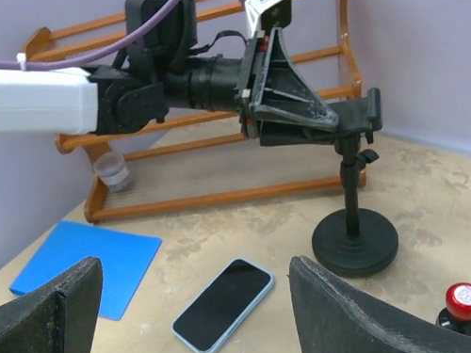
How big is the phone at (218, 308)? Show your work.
True span ≈ 15.0 cm
Edge pixels: (187, 345), (256, 265)
Apparent span = √((256 - 187)² + (345 - 265)²) = 106 px
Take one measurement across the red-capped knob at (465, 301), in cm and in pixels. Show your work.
True span ≈ 3.9 cm
Edge pixels: (465, 282), (465, 320)
Apparent span = 320 - 282 = 38 px
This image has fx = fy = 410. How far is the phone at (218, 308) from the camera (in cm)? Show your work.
Distance from the camera = focal length · true span / apparent span = 410 · 15.0 / 106 = 58.0 cm
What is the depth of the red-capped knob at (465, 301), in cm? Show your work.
Distance from the camera = focal length · true span / apparent span = 410 · 3.9 / 38 = 42.1 cm
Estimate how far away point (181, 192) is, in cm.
76.3
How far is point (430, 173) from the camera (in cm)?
63.9
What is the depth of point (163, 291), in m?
0.624
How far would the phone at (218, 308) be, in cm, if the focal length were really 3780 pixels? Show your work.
Distance from the camera = focal length · true span / apparent span = 3780 · 15.0 / 106 = 534.9 cm
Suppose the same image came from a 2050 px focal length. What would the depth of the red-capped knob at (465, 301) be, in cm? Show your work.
Distance from the camera = focal length · true span / apparent span = 2050 · 3.9 / 38 = 210.4 cm
